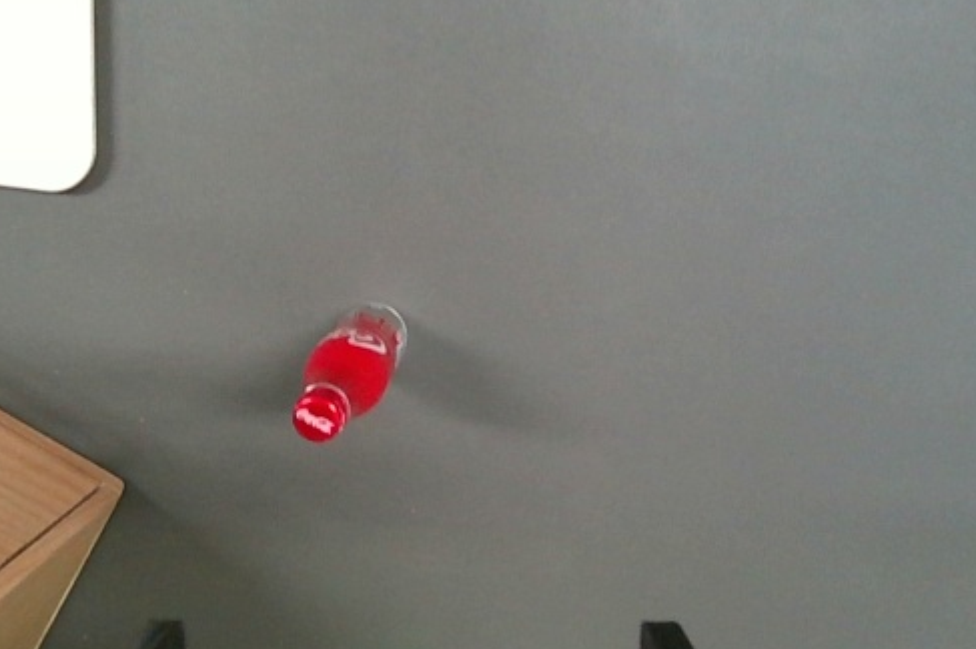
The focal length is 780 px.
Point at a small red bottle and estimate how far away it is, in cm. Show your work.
Location: (351, 367)
Opposite edges: (317, 345), (378, 400)
Size in the image = √((378 - 317)² + (400 - 345)²) = 82 px
Physical size ≈ 5.1 cm
Depth = focal length × physical size / size in the image = 780 × 5.1 / 82 = 48.5 cm
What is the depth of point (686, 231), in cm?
56.8
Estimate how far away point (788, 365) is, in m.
0.59
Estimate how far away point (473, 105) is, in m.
0.55
